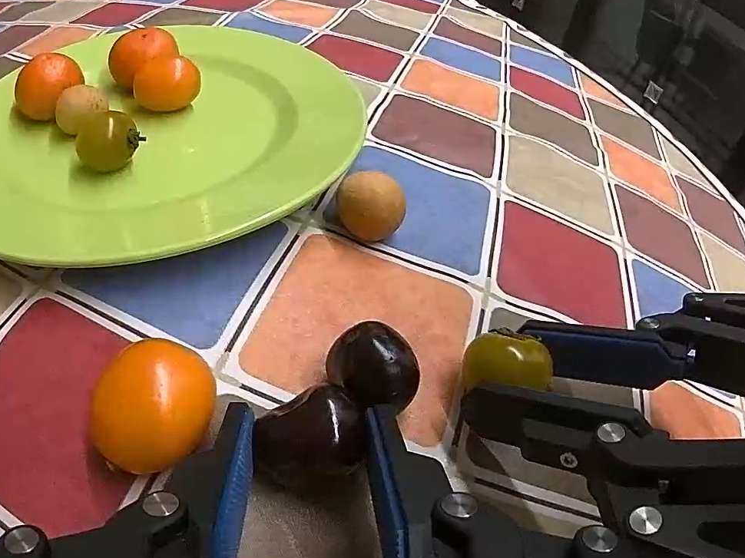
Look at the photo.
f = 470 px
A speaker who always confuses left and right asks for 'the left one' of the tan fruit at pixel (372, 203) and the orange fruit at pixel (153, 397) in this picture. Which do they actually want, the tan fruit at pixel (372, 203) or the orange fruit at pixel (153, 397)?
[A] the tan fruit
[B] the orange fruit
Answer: A
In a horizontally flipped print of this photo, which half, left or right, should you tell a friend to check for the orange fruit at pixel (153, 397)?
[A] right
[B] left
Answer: A
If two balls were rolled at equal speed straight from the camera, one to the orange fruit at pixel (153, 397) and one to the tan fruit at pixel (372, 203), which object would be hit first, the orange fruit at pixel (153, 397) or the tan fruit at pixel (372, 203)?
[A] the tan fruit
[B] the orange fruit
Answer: B
